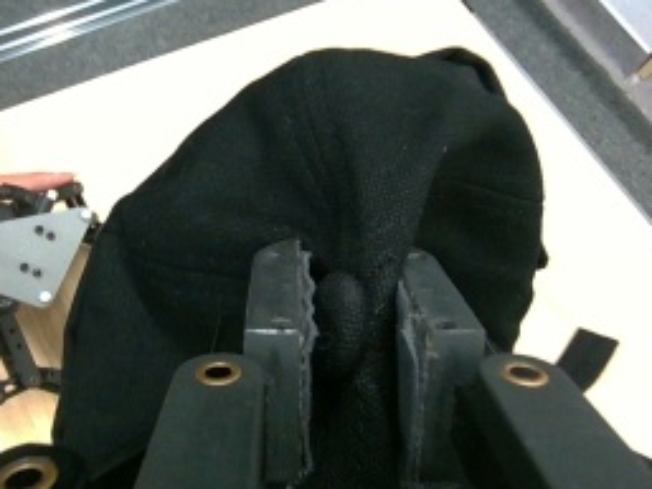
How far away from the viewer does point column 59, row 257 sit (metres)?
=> 0.28 metres
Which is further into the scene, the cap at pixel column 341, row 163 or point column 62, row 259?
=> Point column 62, row 259
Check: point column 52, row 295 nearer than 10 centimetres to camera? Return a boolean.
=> False
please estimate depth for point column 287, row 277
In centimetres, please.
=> 9 centimetres
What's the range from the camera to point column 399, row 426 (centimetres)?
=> 9 centimetres
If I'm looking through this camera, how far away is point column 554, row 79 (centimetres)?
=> 140 centimetres
